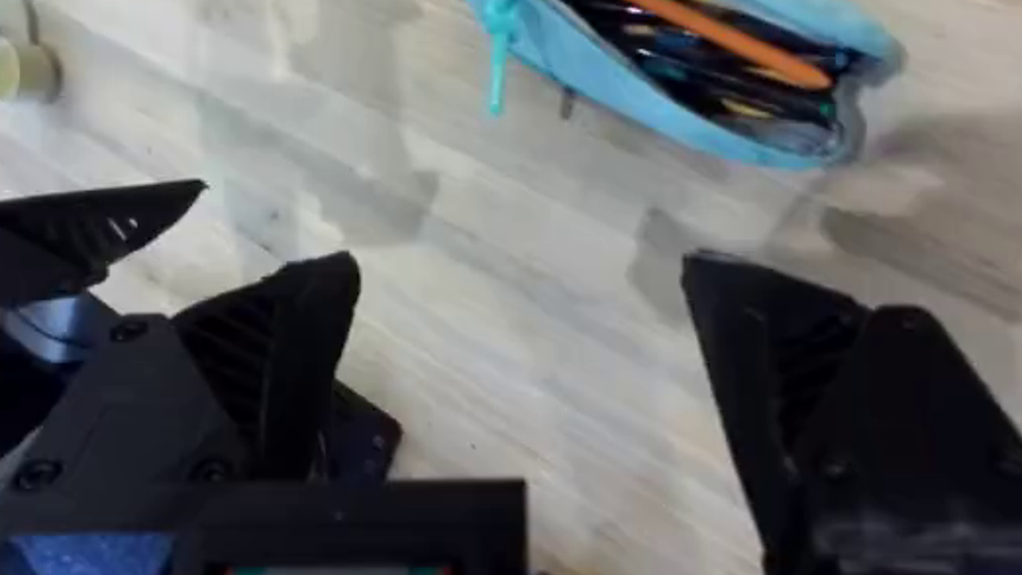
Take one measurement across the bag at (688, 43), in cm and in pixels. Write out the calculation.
Physical size ≈ 22.4 cm
Endpoints: (466, 0), (886, 81)
Size in pixels = √((886 − 466)² + (81 − 0)²) = 428 px
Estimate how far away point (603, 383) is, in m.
0.44
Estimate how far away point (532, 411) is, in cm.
46.5
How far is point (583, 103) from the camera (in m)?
0.43
